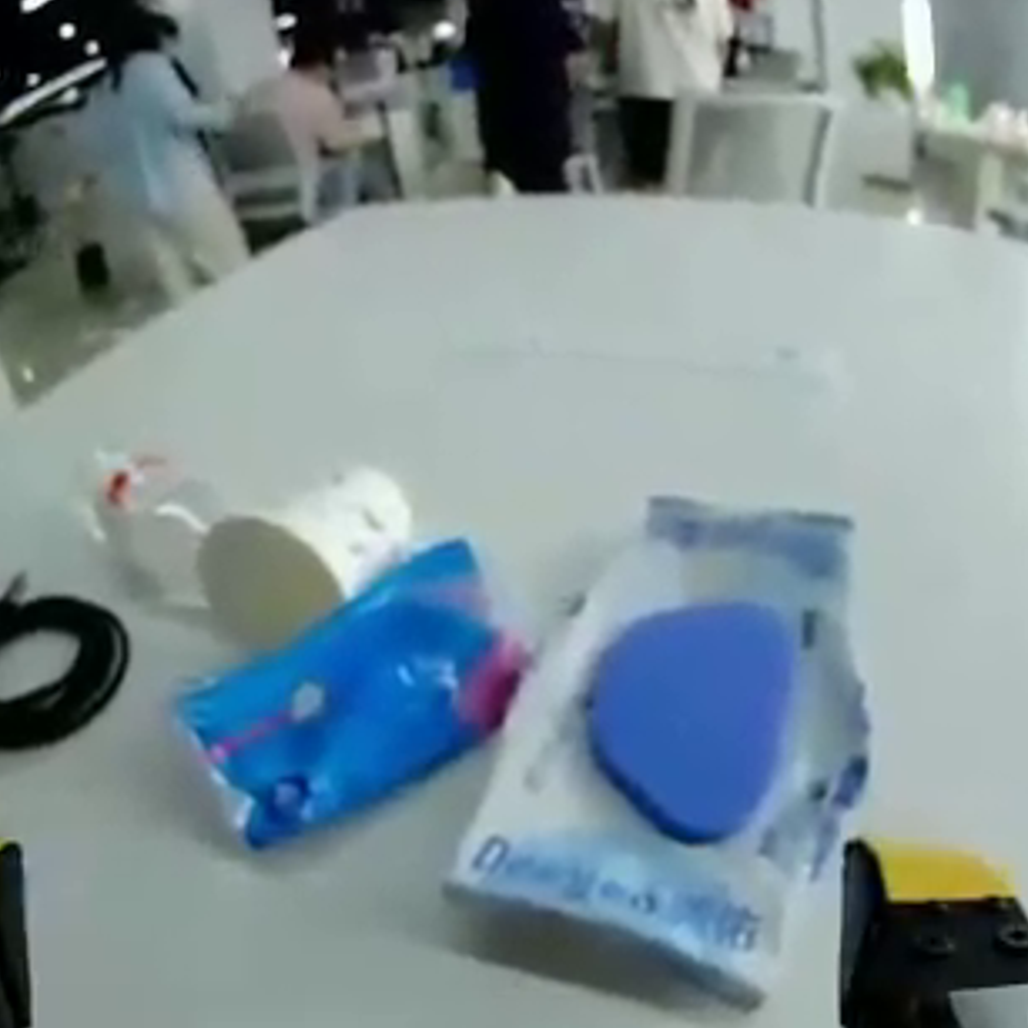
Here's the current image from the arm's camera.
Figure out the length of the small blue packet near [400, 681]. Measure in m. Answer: about 0.119 m
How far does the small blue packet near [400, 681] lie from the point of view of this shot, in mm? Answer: about 258 mm
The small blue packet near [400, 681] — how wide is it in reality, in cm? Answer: about 6.6 cm
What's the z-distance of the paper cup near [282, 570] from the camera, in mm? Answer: about 266 mm
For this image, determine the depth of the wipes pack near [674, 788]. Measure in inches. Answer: about 8.3 in
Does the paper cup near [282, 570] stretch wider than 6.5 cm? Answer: no
